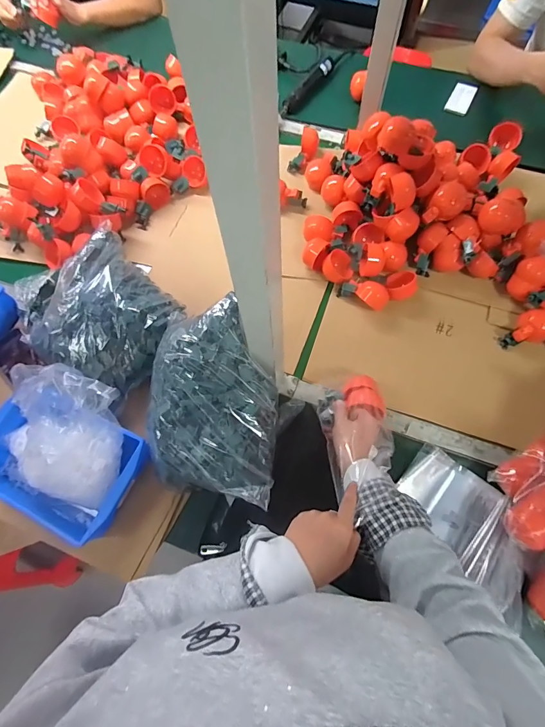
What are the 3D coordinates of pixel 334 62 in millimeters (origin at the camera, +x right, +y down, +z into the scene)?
(165, -801, 994)

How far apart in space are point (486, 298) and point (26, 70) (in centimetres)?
138.9

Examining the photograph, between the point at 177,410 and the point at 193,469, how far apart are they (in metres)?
0.09

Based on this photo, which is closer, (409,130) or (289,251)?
(409,130)

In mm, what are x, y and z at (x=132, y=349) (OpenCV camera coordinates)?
(-241, -25, 642)

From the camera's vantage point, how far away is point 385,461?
53.1 cm

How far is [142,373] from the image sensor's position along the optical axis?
0.66 meters

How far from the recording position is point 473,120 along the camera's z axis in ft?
3.08

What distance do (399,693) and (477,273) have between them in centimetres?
70.2

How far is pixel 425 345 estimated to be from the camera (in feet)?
2.40

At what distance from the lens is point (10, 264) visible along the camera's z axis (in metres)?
0.84

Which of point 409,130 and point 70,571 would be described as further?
point 70,571

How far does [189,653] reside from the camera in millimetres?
268

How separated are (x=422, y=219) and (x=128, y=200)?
2.050 ft

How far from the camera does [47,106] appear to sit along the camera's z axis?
92.3cm

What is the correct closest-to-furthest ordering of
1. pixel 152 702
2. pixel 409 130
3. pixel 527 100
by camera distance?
pixel 152 702 → pixel 409 130 → pixel 527 100

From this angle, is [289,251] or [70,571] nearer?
[289,251]

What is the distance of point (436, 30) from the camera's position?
73.48 inches

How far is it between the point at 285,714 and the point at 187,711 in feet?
0.20

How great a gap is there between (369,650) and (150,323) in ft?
1.80

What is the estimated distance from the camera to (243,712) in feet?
0.76

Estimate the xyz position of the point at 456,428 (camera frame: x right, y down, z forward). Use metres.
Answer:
(0.342, 0.121, 0.694)

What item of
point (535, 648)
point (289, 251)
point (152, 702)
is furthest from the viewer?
point (289, 251)
